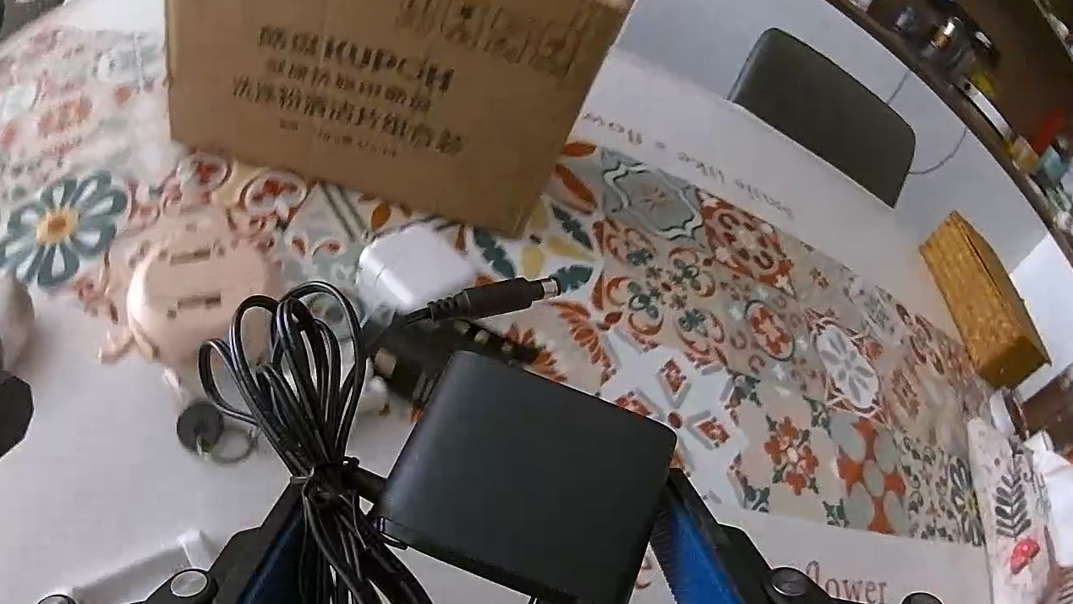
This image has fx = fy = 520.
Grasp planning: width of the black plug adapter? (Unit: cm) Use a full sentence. The physical width of the black plug adapter comes out to 5.1 centimetres.
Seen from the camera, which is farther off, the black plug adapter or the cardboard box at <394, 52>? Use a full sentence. Of the black plug adapter and the cardboard box at <394, 52>, the camera is farther from the cardboard box.
